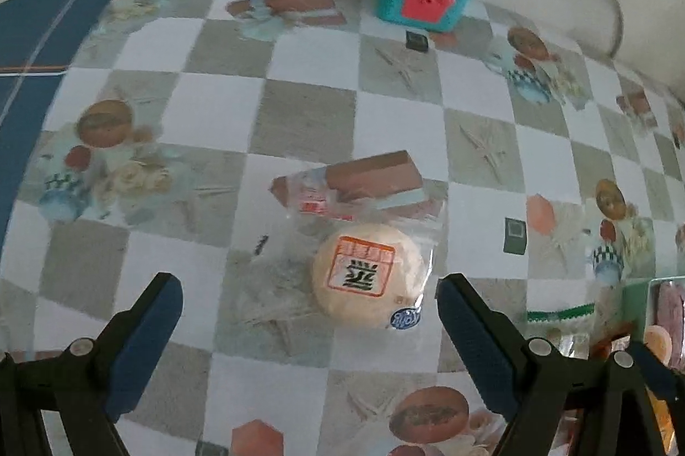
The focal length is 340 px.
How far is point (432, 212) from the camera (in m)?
0.204
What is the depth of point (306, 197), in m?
0.204
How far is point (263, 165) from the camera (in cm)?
21.0
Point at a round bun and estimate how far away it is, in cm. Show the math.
Pixel: (371, 309)
Edge pixels: (359, 324), (378, 224)
Size in pixels = sqrt((378 - 359)**2 + (324 - 224)**2) = 102 px
Actual size ~ 4.8 cm
Depth = focal length * actual size / size in pixels = 340 * 4.8 / 102 = 16.0 cm
